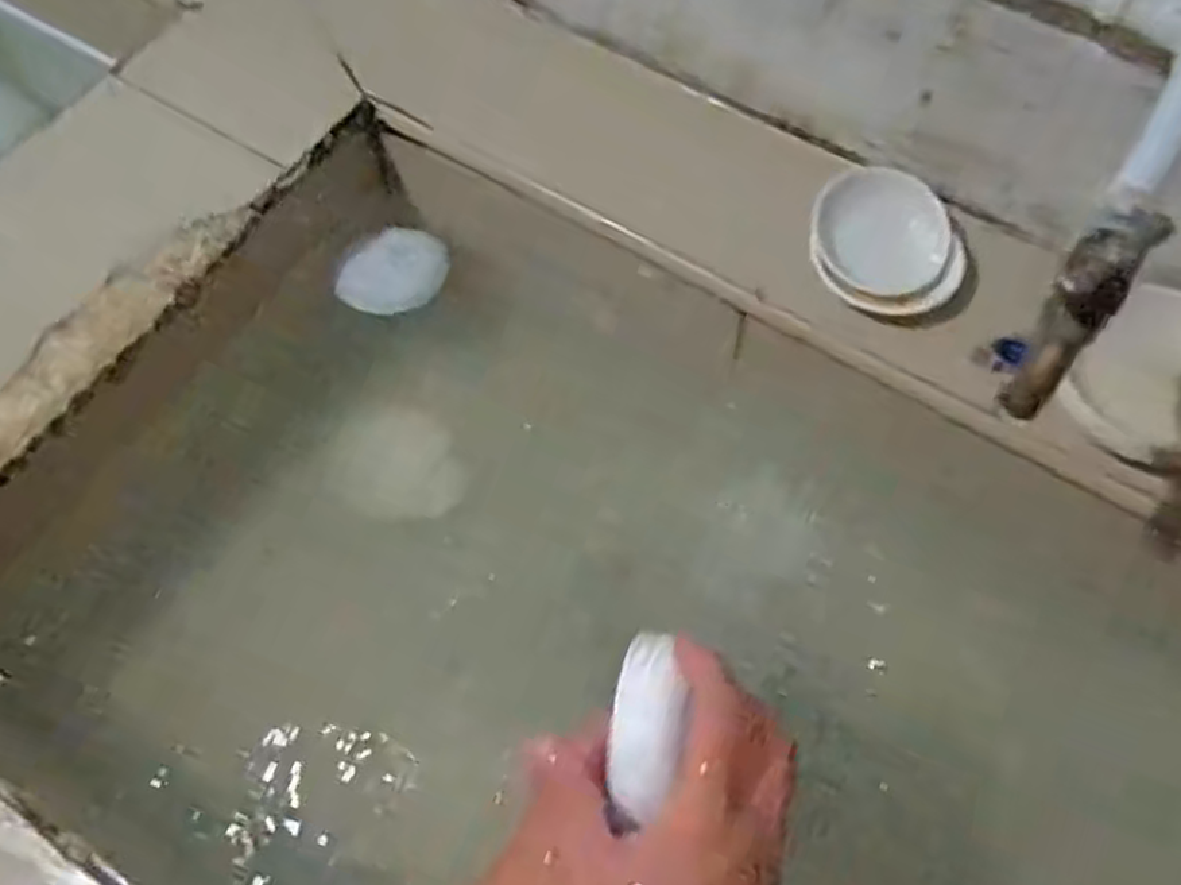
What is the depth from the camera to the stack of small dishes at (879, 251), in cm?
63.2
